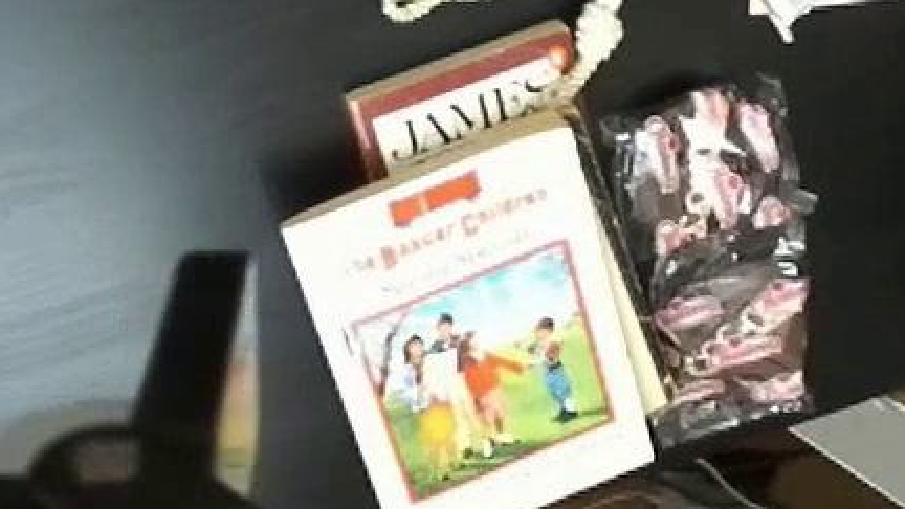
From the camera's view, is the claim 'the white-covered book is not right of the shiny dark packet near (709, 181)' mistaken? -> no
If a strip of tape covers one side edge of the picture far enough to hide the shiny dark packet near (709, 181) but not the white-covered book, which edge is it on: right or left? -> right
